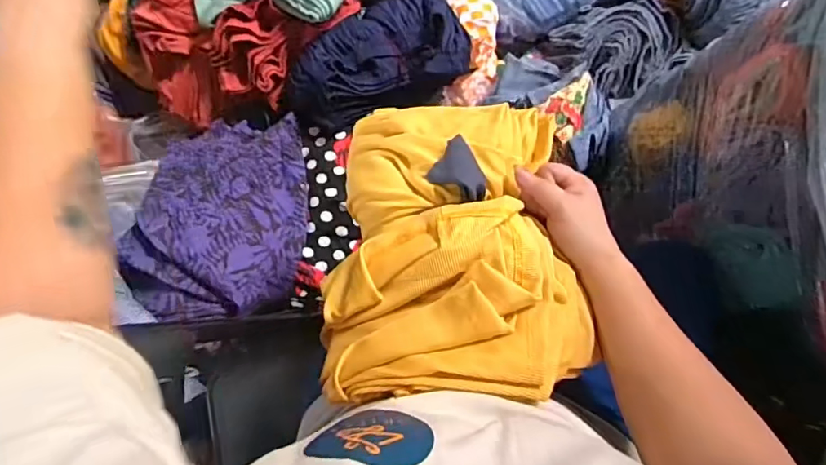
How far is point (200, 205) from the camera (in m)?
0.765
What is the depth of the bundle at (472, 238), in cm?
48.5
